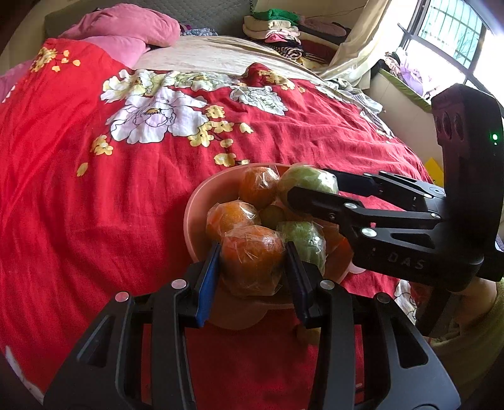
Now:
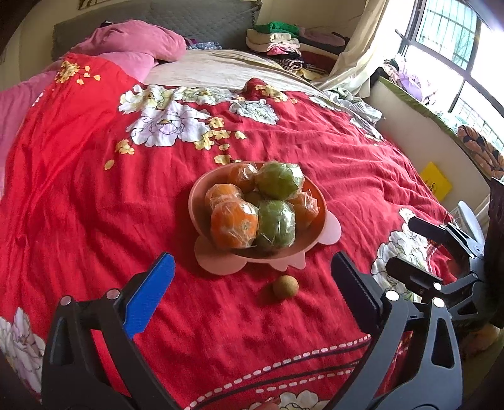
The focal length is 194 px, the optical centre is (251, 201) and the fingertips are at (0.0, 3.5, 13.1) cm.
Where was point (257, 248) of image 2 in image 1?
[281, 289]
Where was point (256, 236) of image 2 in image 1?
[280, 275]
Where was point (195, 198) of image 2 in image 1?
[192, 218]
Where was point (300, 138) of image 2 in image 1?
[315, 134]
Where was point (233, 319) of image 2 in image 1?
[254, 381]
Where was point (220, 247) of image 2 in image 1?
[234, 294]
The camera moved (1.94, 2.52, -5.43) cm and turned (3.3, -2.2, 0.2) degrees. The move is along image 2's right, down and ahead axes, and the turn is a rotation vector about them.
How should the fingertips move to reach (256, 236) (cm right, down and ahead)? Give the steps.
Match in image 1: (280, 275)
Lens distortion: small
With the camera's turn undone = (280, 275) rotated by (-3.3, 2.2, -0.2) degrees = (289, 289)
Shift in y = 289 − 236 = 53 px
Pixels from centre = 289 − 201 = 88 px
Depth = (focal length × move down − pixels from centre × move ahead) / shift = (194 × 2.52 − 88 × (-5.43)) / 53 = (488.88 − (-477.84)) / 53 = 966.72 / 53 = 18.2 cm
Right of the camera = (x − centre x) × depth / focal length = (256 − 251) × 18.2 / 194 = 0.5 cm
Down from the camera = (y − centre y) × depth / focal length = (236 − 201) × 18.2 / 194 = 3.3 cm
Offset = (right, down, depth) − fingertips = (0.5, 3.3, 18.2) − (0.0, 3.5, 13.1) = (0.5, -0.2, 5.1) cm
Between the fingers? no
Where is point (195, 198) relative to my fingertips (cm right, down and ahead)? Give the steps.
Match in image 1: (192, 218)
Lens distortion: small
With the camera's turn undone = (192, 218) rotated by (-3.3, 2.2, -0.2) degrees = (200, 229)
Shift in y = 229 − 198 = 31 px
Pixels from centre = 229 − 201 = 28 px
Depth = (focal length × move down − pixels from centre × move ahead) / shift = (194 × 2.52 − 28 × (-5.43)) / 31 = (488.88 − (-152.04)) / 31 = 640.92 / 31 = 20.7 cm
Right of the camera ≈ -6.2 cm
Down from the camera ≈ -0.4 cm
Offset = (right, down, depth) − fingertips = (-6.2, -0.4, 20.7) − (0.0, 3.5, 13.1) = (-6.2, -3.9, 7.6) cm
Between the fingers? no
